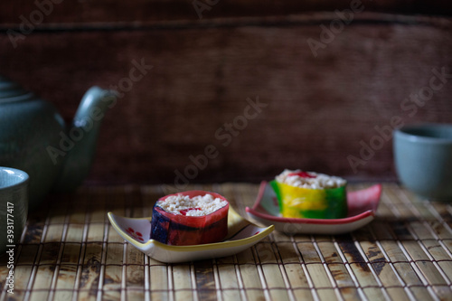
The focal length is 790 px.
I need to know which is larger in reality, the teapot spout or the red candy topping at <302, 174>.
The teapot spout.
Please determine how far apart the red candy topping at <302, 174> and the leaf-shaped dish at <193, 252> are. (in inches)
5in.
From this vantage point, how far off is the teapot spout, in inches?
24in.
